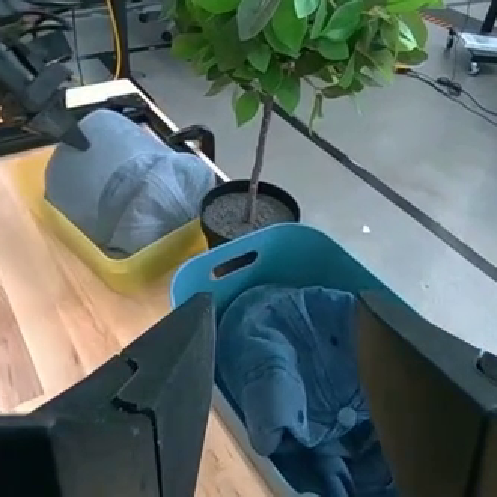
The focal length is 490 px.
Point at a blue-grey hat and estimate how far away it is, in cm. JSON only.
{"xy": [127, 187], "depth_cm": 56.4}
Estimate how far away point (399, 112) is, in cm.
298.6
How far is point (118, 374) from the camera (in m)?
0.068
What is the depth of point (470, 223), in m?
2.172
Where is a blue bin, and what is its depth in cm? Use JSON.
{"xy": [288, 255], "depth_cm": 54.3}
